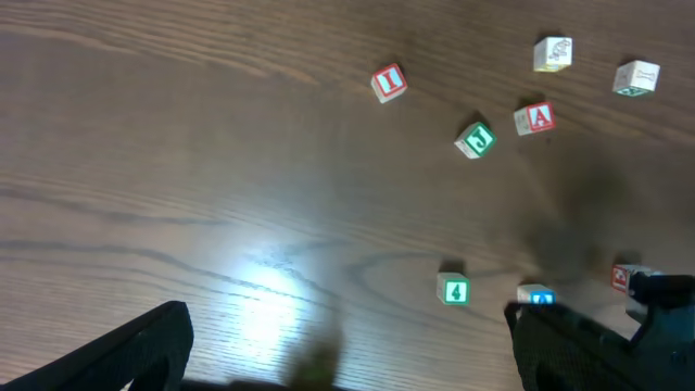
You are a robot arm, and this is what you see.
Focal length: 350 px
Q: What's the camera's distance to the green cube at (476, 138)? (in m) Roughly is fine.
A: 0.40 m
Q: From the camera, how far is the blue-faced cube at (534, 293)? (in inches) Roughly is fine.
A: 16 in
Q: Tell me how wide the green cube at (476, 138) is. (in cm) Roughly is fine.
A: 4 cm
